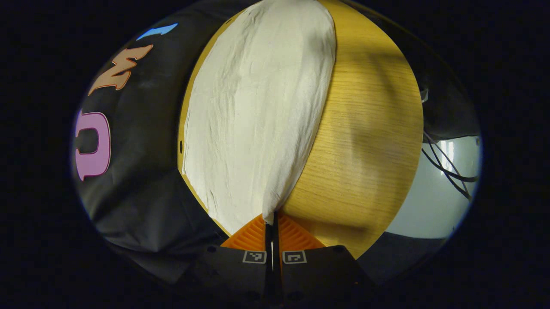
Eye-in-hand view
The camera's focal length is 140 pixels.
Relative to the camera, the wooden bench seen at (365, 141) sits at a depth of 0.075 metres.
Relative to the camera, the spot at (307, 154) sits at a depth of 0.104 metres.
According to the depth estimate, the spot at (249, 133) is 0.145 metres from the camera.
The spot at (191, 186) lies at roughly 0.365 metres from the camera.
